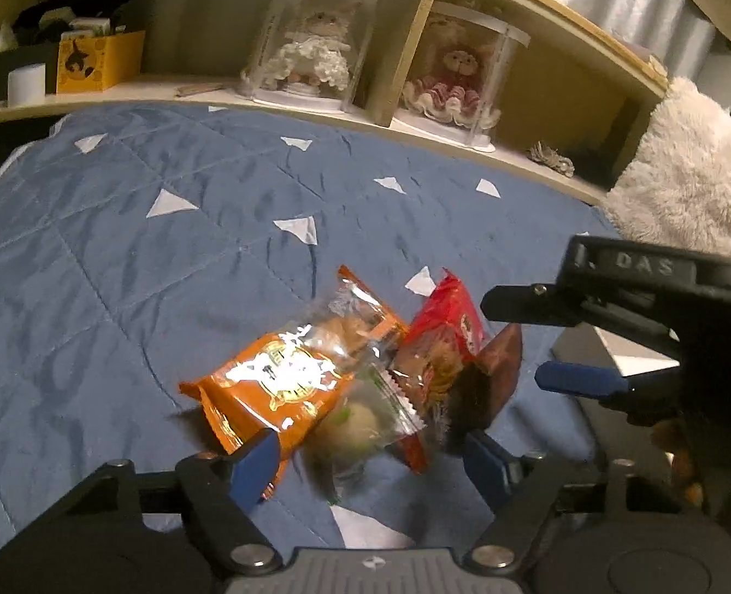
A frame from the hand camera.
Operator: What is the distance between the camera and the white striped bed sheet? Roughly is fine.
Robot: I can't answer that: there isn't a white striped bed sheet in the photo.
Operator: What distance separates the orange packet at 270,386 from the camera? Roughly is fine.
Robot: Roughly 169 mm from the viewpoint.
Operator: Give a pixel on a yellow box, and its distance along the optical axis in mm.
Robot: 95,60, 424 mm
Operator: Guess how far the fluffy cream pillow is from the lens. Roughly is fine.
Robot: Roughly 463 mm.
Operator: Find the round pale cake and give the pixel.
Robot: 358,424
